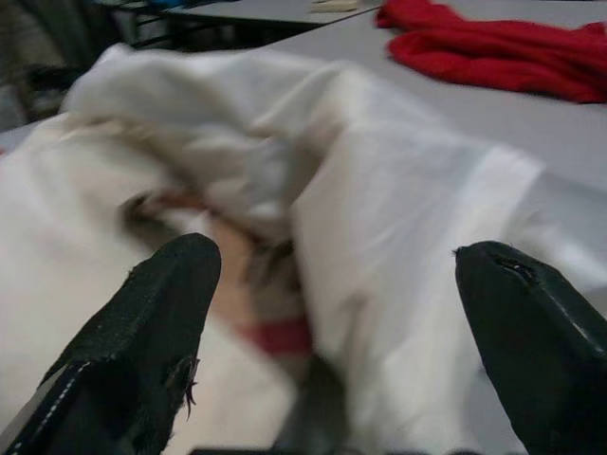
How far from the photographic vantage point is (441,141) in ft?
0.61

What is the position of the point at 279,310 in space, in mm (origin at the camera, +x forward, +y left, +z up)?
(180, 13, -39)

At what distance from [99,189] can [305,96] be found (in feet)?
0.47

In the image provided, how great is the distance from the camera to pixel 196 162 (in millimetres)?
230

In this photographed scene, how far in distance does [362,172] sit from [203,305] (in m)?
0.10

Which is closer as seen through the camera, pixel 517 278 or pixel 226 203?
pixel 517 278

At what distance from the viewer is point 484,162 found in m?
0.19

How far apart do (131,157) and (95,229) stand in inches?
2.98

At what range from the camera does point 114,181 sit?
0.25 meters

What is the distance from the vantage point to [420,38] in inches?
22.60

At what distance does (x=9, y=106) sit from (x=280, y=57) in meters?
1.20

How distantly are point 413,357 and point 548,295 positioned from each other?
82mm

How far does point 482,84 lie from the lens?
18.84 inches

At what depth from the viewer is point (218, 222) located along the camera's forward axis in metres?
0.24

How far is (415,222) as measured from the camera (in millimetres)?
166

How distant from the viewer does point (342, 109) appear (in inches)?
6.92

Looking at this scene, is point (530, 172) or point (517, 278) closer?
point (517, 278)

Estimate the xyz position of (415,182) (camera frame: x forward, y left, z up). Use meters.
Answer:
(0.171, -0.048, 0.020)

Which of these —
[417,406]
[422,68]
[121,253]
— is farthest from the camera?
[422,68]

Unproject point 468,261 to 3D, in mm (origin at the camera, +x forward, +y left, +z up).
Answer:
(95, -39, -8)

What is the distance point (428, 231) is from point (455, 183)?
30 millimetres

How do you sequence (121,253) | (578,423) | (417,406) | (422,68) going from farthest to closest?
(422,68) → (121,253) → (417,406) → (578,423)

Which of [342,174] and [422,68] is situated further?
[422,68]
